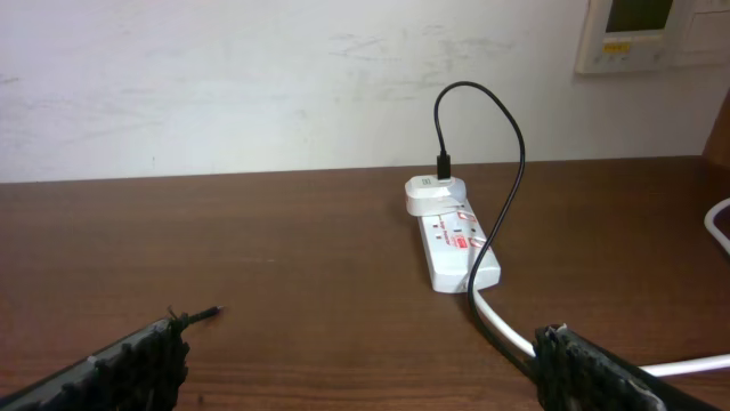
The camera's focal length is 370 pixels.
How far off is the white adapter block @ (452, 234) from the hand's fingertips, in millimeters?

312

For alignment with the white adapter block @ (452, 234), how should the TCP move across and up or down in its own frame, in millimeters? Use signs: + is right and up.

[94, -120]

